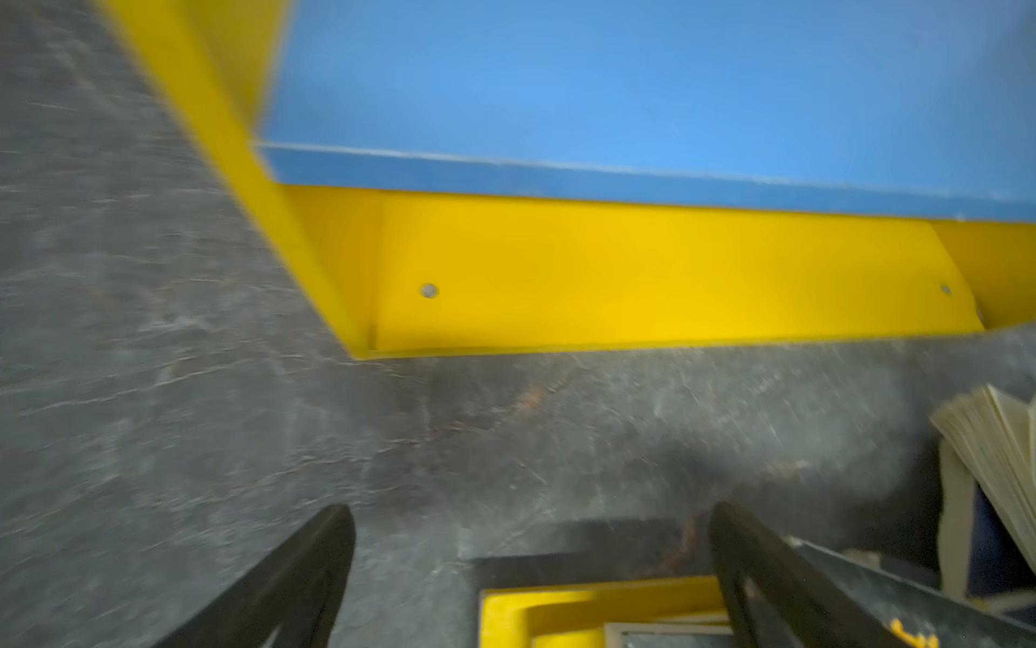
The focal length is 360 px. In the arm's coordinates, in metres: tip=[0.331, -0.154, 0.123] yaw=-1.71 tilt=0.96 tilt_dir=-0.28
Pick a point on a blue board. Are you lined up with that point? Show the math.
Blue board: at (854, 106)
Where the gripper would land if it went straight down: (481, 525)
Gap right in the image ≈ 0.122 m
Gap up in the image ≈ 0.131 m
Image right, in the arm's axes = (cos(yaw), sin(yaw)) = (cos(-1.71), sin(-1.71)) = (-0.139, -0.990)
Image up, in the arm's axes = (-sin(yaw), cos(yaw)) = (0.990, -0.139)
Move = gap right × image right + gap up × image up = 0.122 × (-0.139, -0.990) + 0.131 × (0.990, -0.139) = (0.113, -0.139) m
Goal = tip + move = (0.331, -0.154) + (0.113, -0.139) = (0.444, -0.293) m
Distance to move = √(0.113² + (-0.139)²) = 0.179 m
Lined up (within 0.02 m)? 0.179 ≥ 0.02, so no
